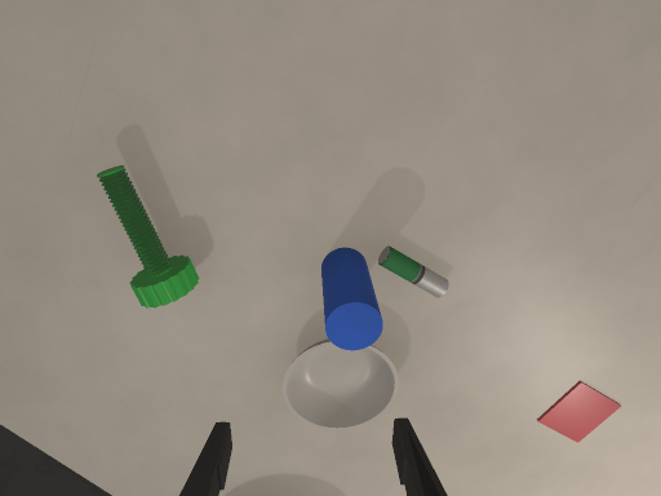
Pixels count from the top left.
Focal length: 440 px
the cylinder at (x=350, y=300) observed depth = 23 centimetres
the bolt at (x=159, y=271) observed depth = 27 centimetres
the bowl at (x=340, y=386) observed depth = 34 centimetres
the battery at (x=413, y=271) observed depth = 29 centimetres
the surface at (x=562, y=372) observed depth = 35 centimetres
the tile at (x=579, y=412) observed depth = 37 centimetres
